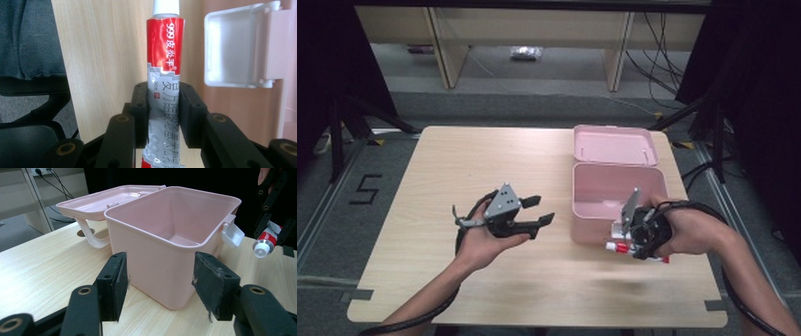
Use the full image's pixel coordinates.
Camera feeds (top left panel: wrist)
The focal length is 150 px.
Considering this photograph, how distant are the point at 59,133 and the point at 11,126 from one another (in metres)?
0.064

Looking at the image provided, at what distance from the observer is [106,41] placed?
0.193 m

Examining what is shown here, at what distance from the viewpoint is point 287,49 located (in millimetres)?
70

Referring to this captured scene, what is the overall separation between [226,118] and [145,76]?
0.462 feet

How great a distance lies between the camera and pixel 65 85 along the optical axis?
0.323 metres

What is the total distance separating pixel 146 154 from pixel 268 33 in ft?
0.307

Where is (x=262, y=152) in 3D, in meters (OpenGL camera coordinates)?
(0.046, -0.027, -0.060)

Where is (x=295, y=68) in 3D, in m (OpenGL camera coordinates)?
(0.193, 0.021, -0.198)

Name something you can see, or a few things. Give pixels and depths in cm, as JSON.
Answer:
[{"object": "red-and-silver ointment tube", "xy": [164, 70], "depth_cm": 7.3}]

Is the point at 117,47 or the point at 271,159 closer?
the point at 271,159

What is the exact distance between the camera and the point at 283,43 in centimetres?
7.0

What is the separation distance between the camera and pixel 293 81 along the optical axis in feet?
0.662

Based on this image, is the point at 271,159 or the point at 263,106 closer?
the point at 271,159

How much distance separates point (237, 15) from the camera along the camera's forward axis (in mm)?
85

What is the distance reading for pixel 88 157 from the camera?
62 mm

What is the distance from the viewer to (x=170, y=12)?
6.8 centimetres

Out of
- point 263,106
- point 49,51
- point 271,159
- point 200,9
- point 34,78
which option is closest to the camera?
point 271,159

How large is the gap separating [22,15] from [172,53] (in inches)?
11.91
